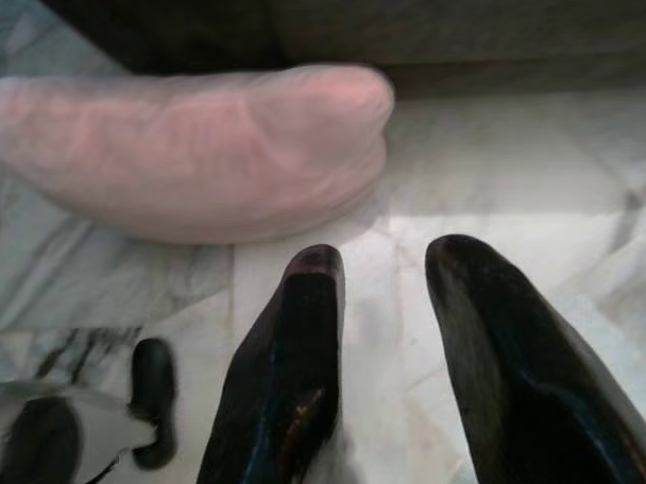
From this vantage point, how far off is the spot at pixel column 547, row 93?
Somewhere near 81.9 centimeters.
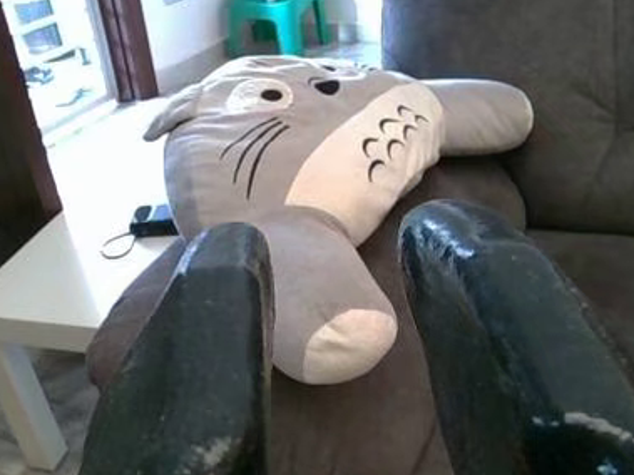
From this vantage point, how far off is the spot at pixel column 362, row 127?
Somewhere near 59.9 centimeters.
